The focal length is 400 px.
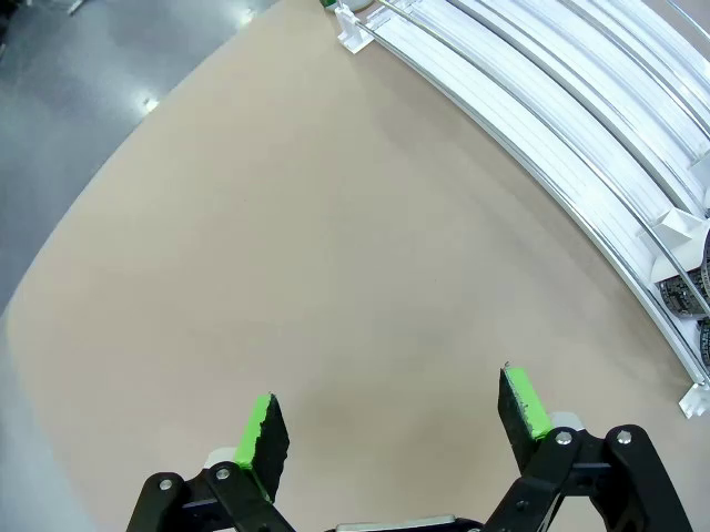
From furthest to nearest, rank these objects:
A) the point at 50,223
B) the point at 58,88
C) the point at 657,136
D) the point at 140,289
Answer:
the point at 58,88
the point at 50,223
the point at 140,289
the point at 657,136

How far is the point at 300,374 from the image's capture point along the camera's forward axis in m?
0.257

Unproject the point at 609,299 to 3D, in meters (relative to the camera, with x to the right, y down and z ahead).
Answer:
(0.164, 0.018, 0.222)

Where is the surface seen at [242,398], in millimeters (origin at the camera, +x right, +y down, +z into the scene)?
(-78, 89, 264)

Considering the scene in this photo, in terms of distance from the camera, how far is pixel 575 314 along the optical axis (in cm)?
22.6

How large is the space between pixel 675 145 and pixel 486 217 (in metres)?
0.161

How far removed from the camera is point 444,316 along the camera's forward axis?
24.3cm

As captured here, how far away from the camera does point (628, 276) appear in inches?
8.38

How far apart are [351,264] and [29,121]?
2489 mm

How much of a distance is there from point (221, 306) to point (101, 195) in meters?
0.170

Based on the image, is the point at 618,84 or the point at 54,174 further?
the point at 54,174

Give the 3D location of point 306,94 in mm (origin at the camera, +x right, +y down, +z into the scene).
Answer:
(-36, -132, 279)

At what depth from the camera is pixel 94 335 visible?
11.75 inches

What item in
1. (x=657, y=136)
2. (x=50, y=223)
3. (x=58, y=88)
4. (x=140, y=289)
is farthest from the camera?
(x=58, y=88)

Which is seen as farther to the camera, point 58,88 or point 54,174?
point 58,88

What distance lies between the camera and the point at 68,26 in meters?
1.724

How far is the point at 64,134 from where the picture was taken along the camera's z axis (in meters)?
1.534

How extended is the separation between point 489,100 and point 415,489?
10.37 inches

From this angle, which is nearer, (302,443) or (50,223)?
(302,443)

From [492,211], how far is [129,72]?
1891mm

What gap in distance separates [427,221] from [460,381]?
0.103 meters

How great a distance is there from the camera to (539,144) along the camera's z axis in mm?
235

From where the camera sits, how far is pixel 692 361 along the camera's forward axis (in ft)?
0.641
